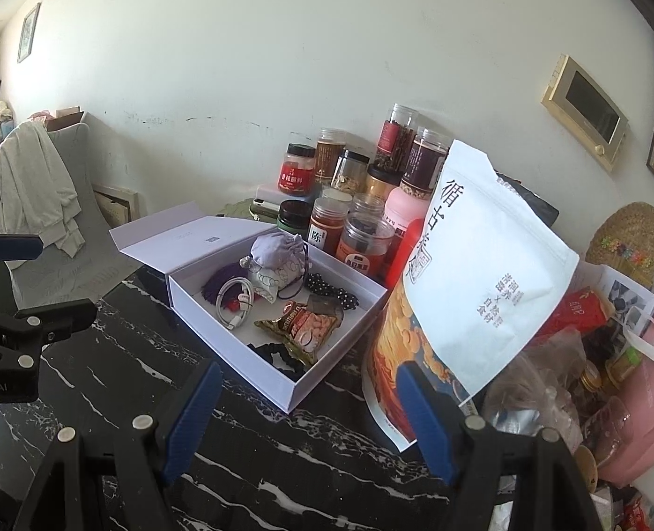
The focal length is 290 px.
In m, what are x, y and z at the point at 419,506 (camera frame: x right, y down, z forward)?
(0.108, 0.257, 0.218)

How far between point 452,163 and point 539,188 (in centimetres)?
40.9

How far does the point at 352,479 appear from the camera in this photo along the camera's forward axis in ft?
0.783

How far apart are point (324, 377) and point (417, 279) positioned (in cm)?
17.0

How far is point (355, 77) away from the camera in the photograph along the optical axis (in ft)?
1.686

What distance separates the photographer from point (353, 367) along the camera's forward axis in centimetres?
36.7

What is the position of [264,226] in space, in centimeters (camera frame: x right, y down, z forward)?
(-10.8, -6.8, 49.4)

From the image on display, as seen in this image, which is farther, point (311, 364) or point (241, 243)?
point (241, 243)

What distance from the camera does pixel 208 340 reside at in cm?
33.5

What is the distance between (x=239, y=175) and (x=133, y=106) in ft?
1.581

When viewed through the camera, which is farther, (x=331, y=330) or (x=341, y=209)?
(x=341, y=209)

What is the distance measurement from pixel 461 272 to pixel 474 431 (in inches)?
7.10

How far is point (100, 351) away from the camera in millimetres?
271

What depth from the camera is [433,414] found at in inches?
3.04

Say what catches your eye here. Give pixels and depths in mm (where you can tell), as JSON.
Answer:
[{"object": "black marbled bench", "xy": [286, 467], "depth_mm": 236}, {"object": "open white box", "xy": [234, 336]}]

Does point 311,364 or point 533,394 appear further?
point 311,364

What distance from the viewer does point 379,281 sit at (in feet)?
1.679

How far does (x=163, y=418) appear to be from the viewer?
6.7 centimetres
